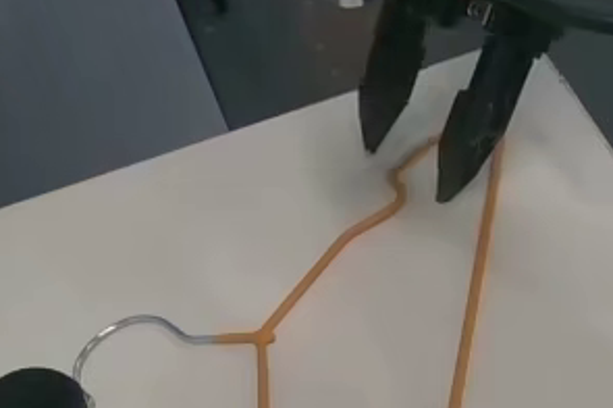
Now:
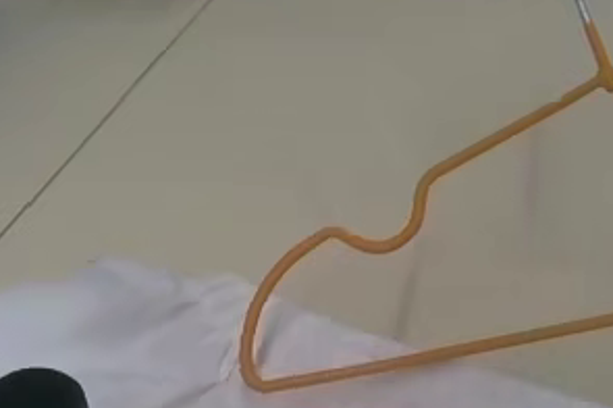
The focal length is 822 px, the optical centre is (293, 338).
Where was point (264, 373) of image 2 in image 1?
out of view
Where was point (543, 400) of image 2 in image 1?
out of view
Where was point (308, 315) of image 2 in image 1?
out of view
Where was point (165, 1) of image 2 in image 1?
out of view
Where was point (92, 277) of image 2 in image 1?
out of view
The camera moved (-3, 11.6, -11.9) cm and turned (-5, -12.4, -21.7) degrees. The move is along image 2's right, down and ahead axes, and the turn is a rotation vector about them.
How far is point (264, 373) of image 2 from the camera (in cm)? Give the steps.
Match in image 1: out of view, so can't triangulate
Depth by eye ~ 31.3 cm
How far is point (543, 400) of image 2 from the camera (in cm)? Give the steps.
Match in image 1: out of view, so can't triangulate
Depth by eye ~ 28.4 cm
